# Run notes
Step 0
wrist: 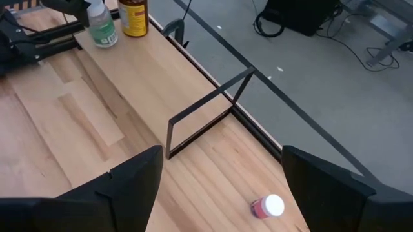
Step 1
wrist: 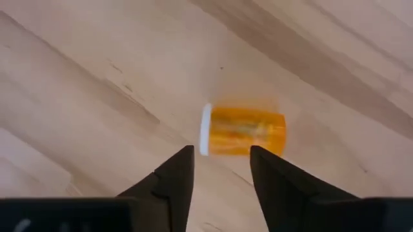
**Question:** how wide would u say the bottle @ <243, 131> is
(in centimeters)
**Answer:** 6.3cm

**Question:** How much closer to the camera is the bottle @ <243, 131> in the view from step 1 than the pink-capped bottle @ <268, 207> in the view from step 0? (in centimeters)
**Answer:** 22.2cm

